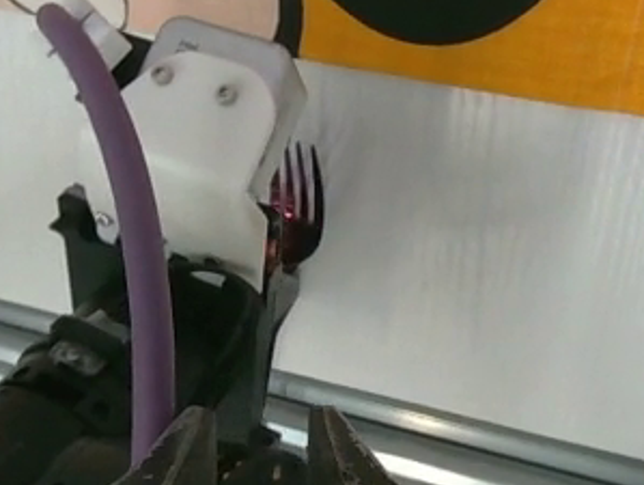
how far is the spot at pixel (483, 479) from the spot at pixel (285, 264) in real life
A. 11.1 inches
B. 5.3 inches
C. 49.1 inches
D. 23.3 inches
B.
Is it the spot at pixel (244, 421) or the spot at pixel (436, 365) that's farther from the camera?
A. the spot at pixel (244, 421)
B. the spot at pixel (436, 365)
B.
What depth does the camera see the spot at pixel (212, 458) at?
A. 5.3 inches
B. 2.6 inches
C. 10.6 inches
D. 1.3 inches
A.
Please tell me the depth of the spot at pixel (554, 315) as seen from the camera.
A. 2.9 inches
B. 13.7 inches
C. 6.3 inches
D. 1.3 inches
B.
